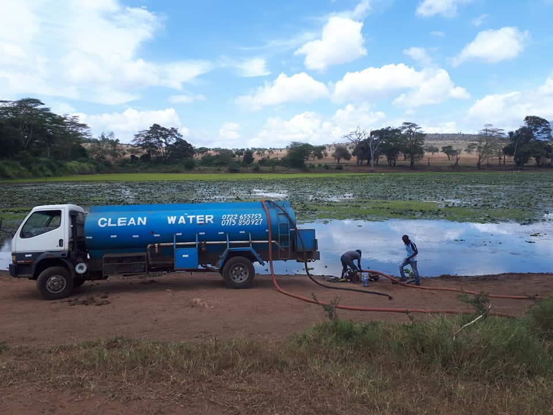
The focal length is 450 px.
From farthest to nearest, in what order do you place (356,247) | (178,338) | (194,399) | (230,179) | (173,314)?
(230,179) → (356,247) → (173,314) → (178,338) → (194,399)

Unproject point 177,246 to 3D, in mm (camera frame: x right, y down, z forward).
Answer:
(-2589, 1019, 11672)

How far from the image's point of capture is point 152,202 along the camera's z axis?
109ft

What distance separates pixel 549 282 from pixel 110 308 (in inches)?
472

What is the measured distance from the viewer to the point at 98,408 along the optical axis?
502 centimetres

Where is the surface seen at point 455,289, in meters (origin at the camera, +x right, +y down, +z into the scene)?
(4.82, 2.20, 12.01)

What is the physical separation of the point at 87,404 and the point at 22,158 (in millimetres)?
67785

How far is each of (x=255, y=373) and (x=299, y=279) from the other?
7.76 m

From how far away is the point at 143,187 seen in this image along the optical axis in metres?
51.4

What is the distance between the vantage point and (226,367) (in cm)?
607

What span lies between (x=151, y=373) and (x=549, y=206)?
3371cm

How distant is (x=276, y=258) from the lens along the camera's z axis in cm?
1237

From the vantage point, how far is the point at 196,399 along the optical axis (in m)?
5.23

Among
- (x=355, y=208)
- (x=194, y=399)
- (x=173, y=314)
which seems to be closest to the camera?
(x=194, y=399)

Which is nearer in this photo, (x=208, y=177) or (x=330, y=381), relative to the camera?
(x=330, y=381)

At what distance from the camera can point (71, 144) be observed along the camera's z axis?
78.6m

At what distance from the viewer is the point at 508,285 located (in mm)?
12672

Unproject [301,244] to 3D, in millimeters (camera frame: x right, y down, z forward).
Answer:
(697, 1018, 12391)

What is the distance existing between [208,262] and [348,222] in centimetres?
1427

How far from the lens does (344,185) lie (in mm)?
55625

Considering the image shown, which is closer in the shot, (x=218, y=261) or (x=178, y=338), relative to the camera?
(x=178, y=338)

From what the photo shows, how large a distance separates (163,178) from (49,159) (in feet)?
56.9

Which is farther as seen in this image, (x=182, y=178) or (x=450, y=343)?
(x=182, y=178)
